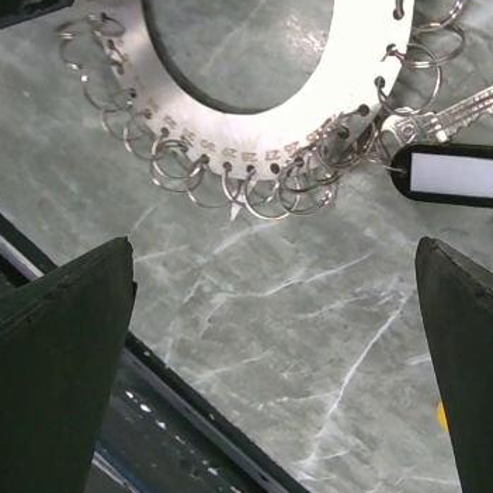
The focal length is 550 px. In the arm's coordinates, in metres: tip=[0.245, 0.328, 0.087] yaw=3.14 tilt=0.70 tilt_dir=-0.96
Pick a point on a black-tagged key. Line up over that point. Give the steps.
Black-tagged key: pixel (486, 177)
Where the gripper would land: (364, 177)
Gap right in the image ≈ 0.045 m
Gap up in the image ≈ 0.006 m
Image right, in the arm's axes = (cos(yaw), sin(yaw)) = (cos(3.14), sin(3.14)) = (-1.000, 0.002)
Image up, in the arm's axes = (-sin(yaw), cos(yaw)) = (-0.002, -1.000)
Move = gap right * image right + gap up * image up = 0.045 * (-1.000, 0.002) + 0.006 * (-0.002, -1.000) = (-0.045, -0.006) m
Goal = tip + move = (0.245, 0.328) + (-0.045, -0.006) = (0.200, 0.322) m
Distance to move = sqrt((-0.045)^2 + (-0.006)^2) = 0.045 m
Lined up already (within 0.02 m)? 0.045 >= 0.02, so no
